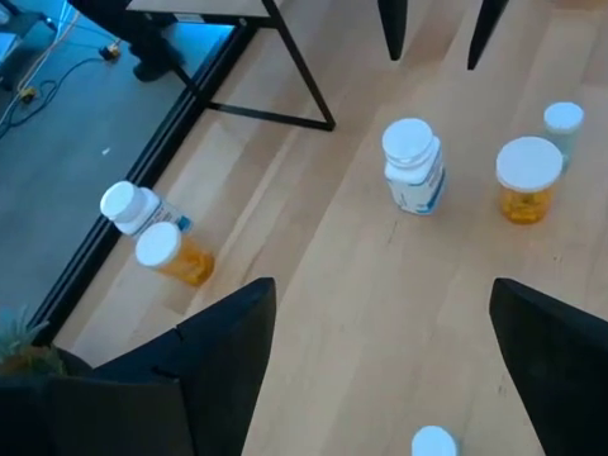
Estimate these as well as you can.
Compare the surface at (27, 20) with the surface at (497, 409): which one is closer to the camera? surface at (497, 409)
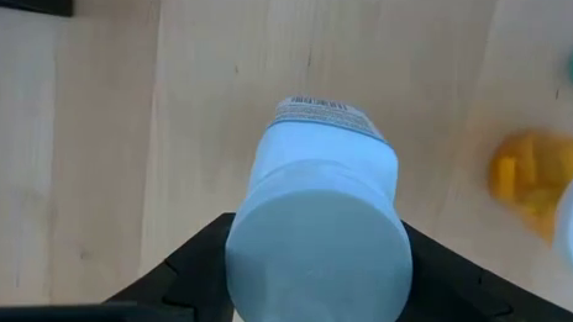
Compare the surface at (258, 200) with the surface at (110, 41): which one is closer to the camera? surface at (258, 200)
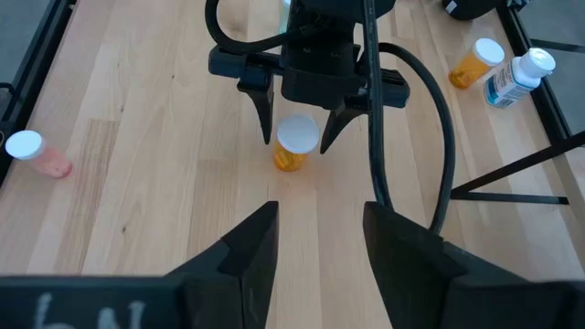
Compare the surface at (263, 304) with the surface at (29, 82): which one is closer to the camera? surface at (263, 304)
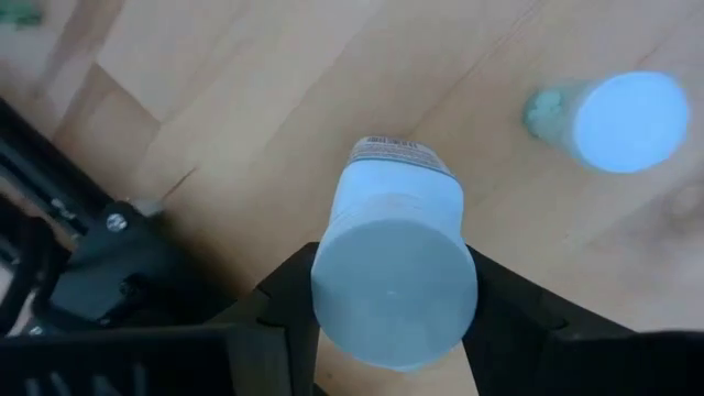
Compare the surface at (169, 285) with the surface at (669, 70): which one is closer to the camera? surface at (669, 70)
